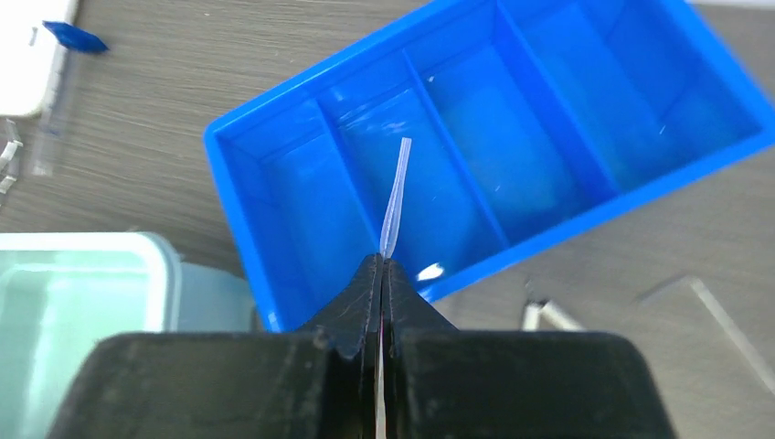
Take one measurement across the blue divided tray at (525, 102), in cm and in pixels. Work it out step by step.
Real size ~ 34.7 cm
Edge pixels: (236, 242), (704, 26)
Size in pixels = sqrt((704 - 236)**2 + (242 - 26)**2) = 515 px
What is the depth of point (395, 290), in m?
0.10
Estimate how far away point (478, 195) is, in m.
0.29
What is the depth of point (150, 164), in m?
0.42
